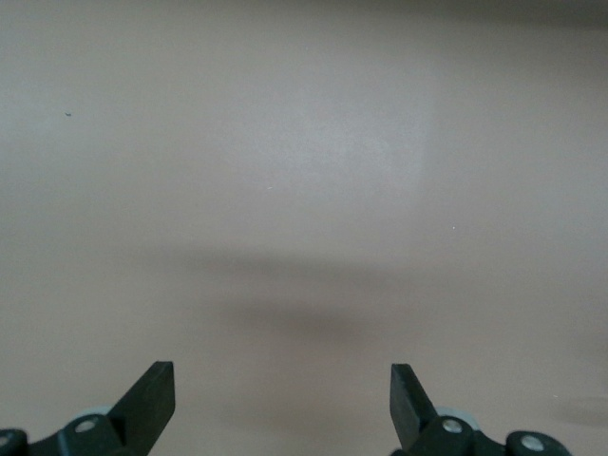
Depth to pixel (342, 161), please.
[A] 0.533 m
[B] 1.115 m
[A]
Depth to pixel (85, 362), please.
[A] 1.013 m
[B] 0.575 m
[B]
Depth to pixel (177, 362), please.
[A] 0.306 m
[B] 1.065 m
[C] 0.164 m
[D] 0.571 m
[D]
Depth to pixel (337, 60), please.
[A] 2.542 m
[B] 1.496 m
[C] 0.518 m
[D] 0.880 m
[C]
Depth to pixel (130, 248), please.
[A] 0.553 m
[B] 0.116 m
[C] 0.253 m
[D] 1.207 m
[A]
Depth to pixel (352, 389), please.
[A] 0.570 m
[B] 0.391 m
[A]
